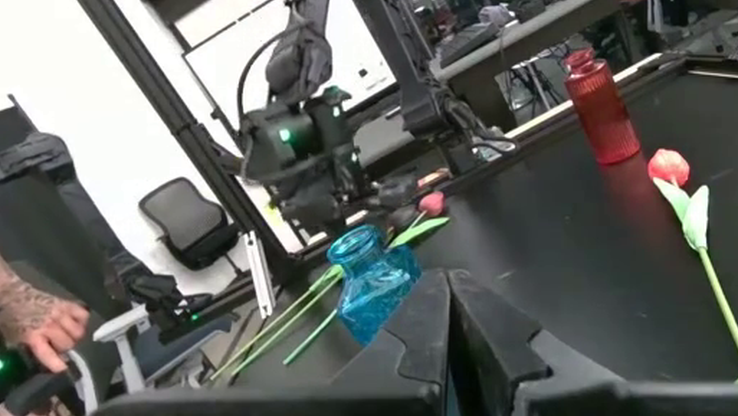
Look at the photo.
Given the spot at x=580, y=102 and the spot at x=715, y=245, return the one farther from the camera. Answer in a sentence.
I'd go with the spot at x=580, y=102.

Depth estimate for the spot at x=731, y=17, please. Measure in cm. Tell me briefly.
286.2 centimetres.

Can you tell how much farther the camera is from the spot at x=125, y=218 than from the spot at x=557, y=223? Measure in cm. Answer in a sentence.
My estimate is 272.0 centimetres.

